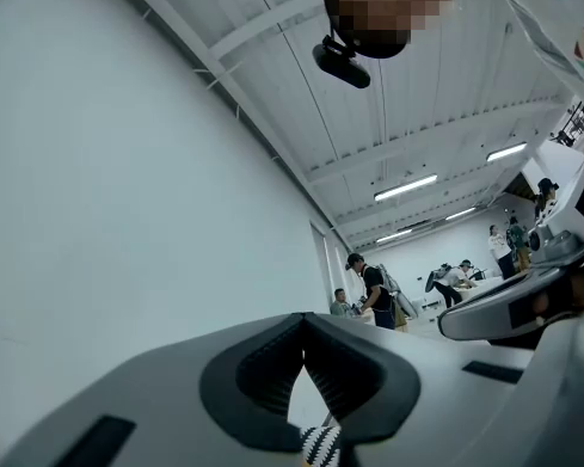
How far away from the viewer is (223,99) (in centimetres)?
132.3

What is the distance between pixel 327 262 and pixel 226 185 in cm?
327.3

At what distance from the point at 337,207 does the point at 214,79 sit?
10.225 ft

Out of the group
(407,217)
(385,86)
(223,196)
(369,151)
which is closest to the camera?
(223,196)

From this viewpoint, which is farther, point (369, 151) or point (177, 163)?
point (369, 151)

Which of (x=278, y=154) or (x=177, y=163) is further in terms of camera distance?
(x=278, y=154)

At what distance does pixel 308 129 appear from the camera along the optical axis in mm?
1875

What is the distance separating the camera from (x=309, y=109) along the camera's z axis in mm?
1635

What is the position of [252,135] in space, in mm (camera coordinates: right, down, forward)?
(-416, -1007, 1695)

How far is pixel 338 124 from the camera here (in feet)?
6.071

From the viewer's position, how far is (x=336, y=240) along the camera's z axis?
455.2 cm

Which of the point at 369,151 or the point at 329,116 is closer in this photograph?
the point at 329,116

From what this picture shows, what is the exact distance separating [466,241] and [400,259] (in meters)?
2.076

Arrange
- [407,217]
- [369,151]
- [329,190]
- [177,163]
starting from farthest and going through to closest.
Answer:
[407,217]
[329,190]
[369,151]
[177,163]

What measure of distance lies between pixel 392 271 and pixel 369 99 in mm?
4616

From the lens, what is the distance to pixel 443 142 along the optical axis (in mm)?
2169

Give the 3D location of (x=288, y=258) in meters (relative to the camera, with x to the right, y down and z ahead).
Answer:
(-0.033, 0.229, 1.633)

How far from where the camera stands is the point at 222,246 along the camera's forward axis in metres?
0.911

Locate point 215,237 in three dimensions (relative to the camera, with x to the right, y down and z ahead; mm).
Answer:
(-389, 20, 885)

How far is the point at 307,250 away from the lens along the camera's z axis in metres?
2.213

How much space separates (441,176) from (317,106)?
3.253 m

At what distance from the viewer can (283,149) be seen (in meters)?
1.877

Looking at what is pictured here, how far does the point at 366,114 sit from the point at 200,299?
230.4 centimetres
